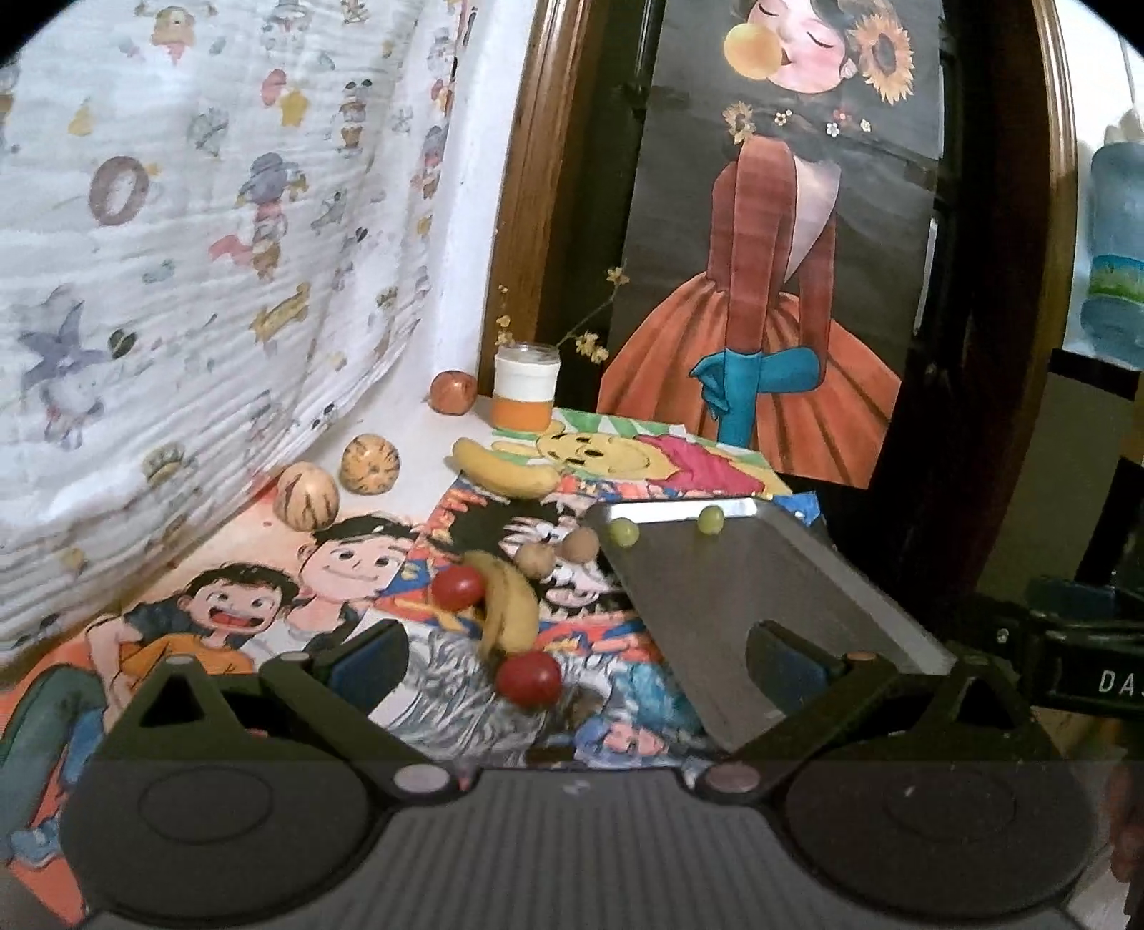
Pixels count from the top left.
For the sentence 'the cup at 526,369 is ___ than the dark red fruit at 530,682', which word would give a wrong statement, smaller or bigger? smaller
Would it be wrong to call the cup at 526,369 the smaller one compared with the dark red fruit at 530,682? yes
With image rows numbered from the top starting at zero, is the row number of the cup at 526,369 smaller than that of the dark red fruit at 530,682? yes
